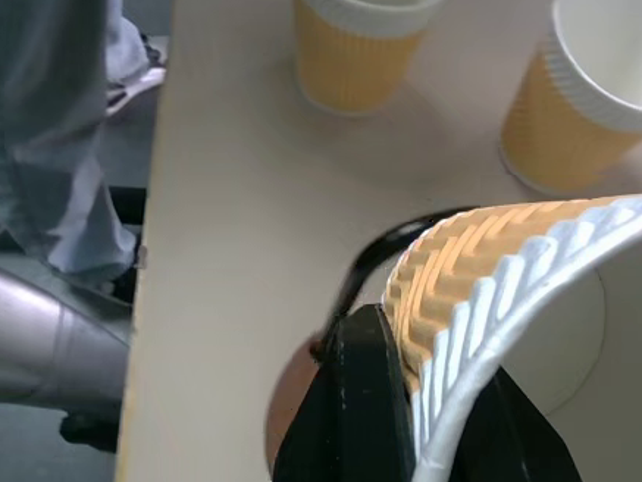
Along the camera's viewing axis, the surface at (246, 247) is 28.1 cm out.
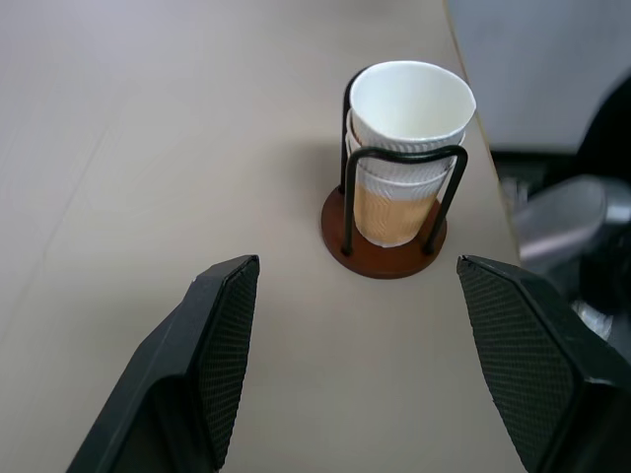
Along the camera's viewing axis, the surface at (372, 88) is 24.8 cm out.
